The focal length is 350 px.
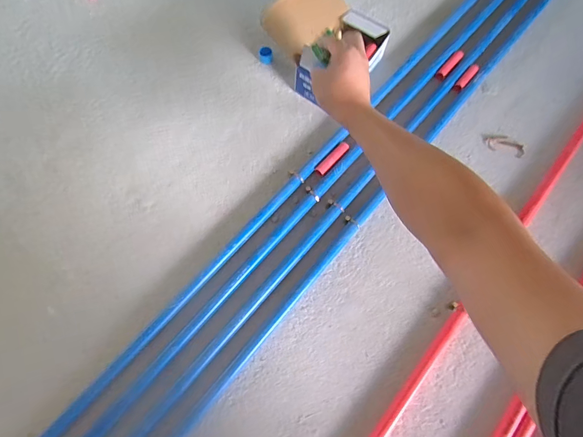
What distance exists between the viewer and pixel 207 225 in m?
0.597

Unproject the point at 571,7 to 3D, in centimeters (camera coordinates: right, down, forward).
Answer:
(66.1, -49.9, 83.2)

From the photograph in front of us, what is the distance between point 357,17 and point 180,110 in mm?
391

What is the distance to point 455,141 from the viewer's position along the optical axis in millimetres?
686

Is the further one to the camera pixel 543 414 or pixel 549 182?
pixel 549 182

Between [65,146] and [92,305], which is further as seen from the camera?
[65,146]

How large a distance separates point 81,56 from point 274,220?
52.2 centimetres

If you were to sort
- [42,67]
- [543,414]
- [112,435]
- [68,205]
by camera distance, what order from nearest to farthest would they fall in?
[543,414] < [112,435] < [68,205] < [42,67]

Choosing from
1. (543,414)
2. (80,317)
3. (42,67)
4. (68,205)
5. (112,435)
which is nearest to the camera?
(543,414)

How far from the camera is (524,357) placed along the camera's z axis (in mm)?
240

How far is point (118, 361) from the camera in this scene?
508 millimetres

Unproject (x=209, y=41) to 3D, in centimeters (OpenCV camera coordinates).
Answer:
(-17.0, -36.8, 73.6)

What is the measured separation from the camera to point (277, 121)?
681mm

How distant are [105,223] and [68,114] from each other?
237 millimetres

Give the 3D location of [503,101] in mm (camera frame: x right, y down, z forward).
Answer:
(434, -240, 719)

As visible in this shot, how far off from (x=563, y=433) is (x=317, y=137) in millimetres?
549

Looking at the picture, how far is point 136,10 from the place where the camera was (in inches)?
29.71

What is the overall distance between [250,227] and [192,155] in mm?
181

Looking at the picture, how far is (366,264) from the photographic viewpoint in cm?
59.2

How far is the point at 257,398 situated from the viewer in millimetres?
515

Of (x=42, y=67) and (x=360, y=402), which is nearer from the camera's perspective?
(x=360, y=402)

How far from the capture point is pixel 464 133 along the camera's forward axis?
69.3cm

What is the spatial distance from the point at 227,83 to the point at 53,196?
377 millimetres
